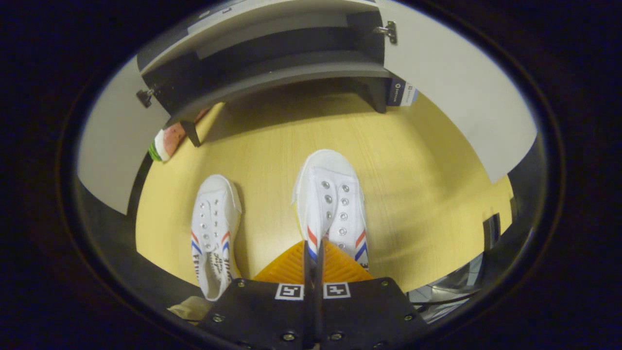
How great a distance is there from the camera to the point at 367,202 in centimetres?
20.6

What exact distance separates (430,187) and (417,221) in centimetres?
6.9

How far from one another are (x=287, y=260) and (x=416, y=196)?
0.666 ft

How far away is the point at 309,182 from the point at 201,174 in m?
0.271

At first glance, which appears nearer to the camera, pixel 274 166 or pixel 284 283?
pixel 284 283

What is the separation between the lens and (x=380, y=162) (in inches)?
9.20

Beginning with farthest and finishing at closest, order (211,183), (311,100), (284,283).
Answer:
(311,100) > (211,183) > (284,283)

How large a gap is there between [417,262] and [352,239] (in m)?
0.123

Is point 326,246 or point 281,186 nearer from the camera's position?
point 326,246

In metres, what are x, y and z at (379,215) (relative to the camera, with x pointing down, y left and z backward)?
(0.057, -0.092, -0.194)

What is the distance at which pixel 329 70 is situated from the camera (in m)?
0.194

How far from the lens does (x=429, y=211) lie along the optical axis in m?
0.181

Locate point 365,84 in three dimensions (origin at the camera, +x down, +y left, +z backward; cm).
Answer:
(-21.3, -10.6, -24.5)

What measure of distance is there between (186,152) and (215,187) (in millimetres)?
271

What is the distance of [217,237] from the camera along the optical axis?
0.165m

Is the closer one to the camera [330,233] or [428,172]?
[330,233]

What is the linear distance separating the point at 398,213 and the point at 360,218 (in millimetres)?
79

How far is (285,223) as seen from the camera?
20.7 cm

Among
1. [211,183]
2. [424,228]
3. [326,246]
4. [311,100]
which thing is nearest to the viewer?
[326,246]

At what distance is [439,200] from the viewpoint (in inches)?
7.30

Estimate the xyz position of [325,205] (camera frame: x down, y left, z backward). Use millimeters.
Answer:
(30, -13, -149)

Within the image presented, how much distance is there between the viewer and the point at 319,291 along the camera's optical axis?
0.066 metres

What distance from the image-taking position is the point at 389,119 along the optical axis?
0.914ft
